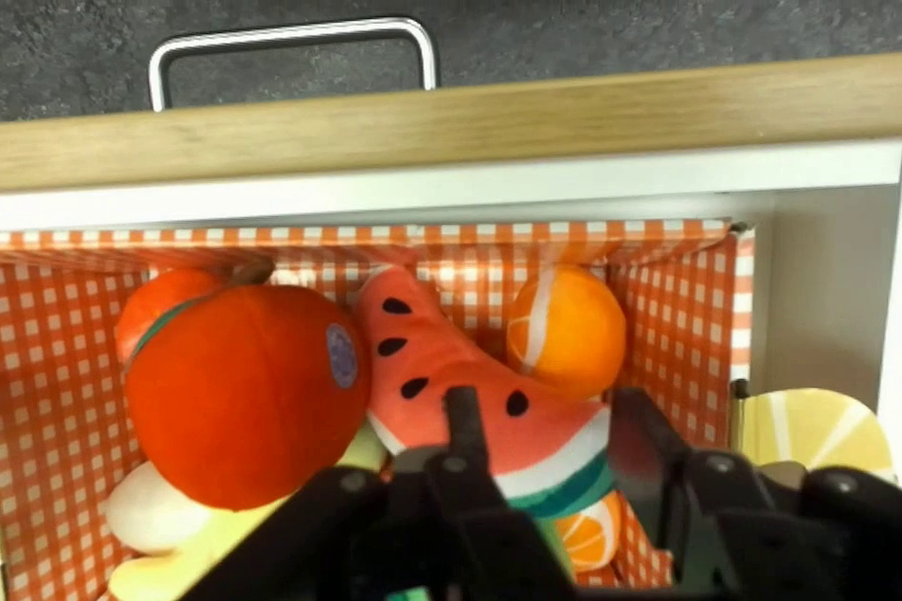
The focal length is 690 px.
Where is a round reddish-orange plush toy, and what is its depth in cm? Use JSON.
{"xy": [248, 393], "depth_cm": 20.9}
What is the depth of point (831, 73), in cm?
15.9
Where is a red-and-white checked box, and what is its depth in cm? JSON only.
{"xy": [42, 417], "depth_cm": 27.4}
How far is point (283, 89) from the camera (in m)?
1.00
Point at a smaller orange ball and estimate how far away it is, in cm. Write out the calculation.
Pixel: (577, 328)
Endpoints: (516, 296), (623, 361)
Size in pixels = √((623 − 516)² + (361 − 296)²) = 125 px
Physical size ≈ 4.7 cm
Depth = focal length × physical size ÷ size in pixels = 690 × 4.7 ÷ 125 = 25.9 cm
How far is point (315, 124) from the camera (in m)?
0.18
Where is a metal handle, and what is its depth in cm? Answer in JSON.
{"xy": [293, 35], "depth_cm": 24.5}
